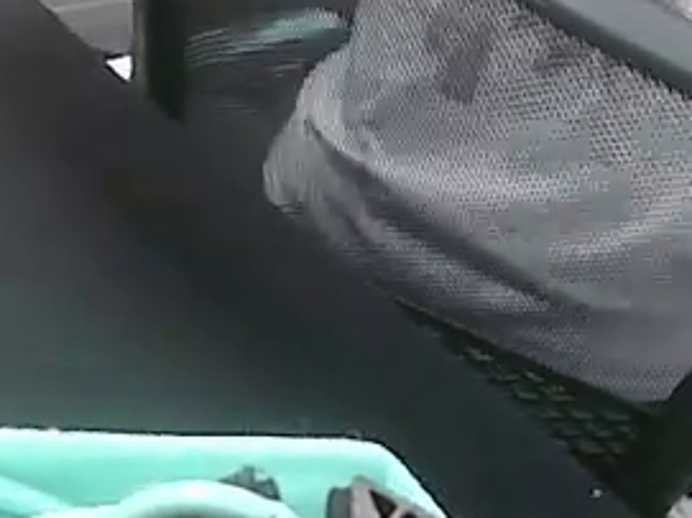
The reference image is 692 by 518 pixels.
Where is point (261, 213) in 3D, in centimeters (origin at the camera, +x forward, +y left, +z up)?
(54.5, 3.9, 2.1)

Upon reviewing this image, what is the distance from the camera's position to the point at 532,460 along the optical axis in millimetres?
474

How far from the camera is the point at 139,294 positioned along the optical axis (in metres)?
0.478

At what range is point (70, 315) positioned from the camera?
0.458 meters

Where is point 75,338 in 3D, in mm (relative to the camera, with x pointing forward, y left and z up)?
(450, 104, -31)

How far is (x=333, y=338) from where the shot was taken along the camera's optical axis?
0.495 metres

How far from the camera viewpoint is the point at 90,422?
420 millimetres

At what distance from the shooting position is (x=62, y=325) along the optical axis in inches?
17.82

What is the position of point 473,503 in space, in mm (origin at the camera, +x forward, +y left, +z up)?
(445, -50, -96)

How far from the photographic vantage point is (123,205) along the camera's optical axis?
1.699 feet

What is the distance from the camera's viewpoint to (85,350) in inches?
17.55

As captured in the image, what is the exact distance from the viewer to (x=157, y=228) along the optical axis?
51.4 cm
